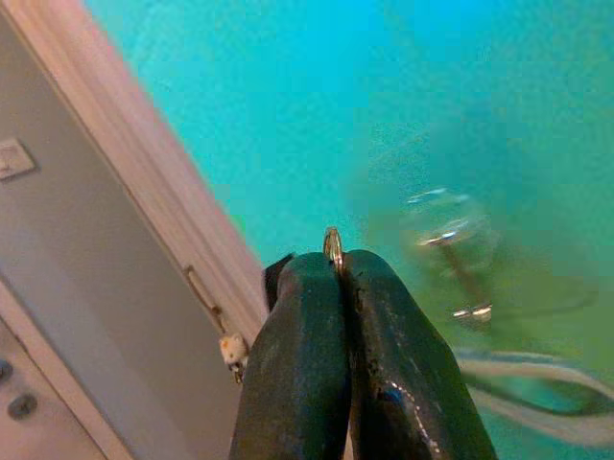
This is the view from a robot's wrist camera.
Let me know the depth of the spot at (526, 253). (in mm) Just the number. 102
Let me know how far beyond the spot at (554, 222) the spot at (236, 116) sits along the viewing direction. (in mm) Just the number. 54
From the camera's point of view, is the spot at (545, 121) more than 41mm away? Yes
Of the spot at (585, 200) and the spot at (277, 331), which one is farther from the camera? spot at (585, 200)
